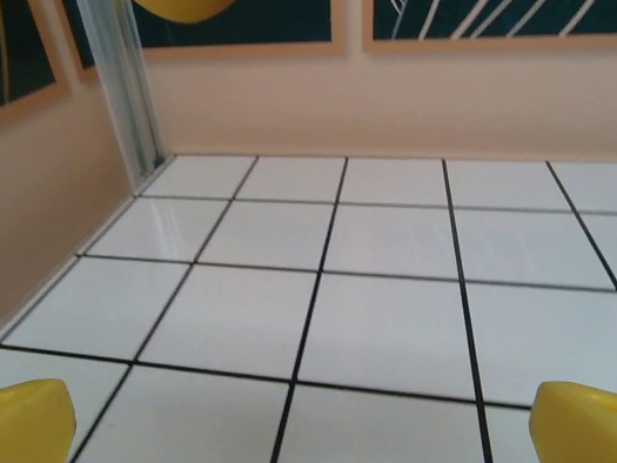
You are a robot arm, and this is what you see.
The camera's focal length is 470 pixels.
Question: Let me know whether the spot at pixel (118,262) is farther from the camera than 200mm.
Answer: Yes

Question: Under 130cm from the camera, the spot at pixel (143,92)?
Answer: Yes

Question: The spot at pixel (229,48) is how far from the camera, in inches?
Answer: Approx. 19.8in

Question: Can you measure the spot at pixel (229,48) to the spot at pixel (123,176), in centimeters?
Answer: Approx. 19.7cm

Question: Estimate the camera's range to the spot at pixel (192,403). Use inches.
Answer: Approx. 9.9in

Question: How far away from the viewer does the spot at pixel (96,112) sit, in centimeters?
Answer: Approx. 50.1cm

